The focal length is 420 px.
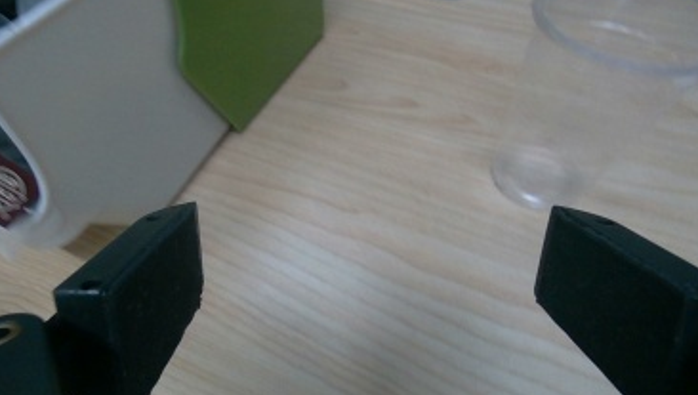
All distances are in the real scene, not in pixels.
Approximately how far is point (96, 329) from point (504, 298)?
17.3 centimetres

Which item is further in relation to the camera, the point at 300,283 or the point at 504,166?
the point at 504,166

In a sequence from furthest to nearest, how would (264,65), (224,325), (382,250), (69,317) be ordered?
(264,65), (382,250), (224,325), (69,317)

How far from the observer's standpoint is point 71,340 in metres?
0.059

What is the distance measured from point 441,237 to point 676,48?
0.126 meters

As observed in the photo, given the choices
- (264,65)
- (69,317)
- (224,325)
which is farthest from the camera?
(264,65)

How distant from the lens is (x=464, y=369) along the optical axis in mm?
171

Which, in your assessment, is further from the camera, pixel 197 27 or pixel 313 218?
pixel 313 218

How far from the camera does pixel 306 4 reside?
273 millimetres

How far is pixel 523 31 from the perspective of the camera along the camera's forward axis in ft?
1.071

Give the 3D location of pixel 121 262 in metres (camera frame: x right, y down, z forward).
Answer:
(-0.037, 0.011, 0.065)

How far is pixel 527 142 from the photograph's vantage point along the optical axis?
0.645 feet

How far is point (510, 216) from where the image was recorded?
0.717 ft

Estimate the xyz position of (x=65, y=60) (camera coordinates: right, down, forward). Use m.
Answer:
(-0.094, -0.046, 0.133)

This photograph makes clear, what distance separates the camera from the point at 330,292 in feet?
0.623

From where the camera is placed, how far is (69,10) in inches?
5.07

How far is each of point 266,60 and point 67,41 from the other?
128 millimetres

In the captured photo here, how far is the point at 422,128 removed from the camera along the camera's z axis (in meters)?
0.258

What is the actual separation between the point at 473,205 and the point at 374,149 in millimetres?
64

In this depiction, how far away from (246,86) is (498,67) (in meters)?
0.176

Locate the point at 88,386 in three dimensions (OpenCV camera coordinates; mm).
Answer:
(-40, 29, 61)

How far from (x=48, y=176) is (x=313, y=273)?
0.114 meters

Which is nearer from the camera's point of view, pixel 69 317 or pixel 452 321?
pixel 69 317
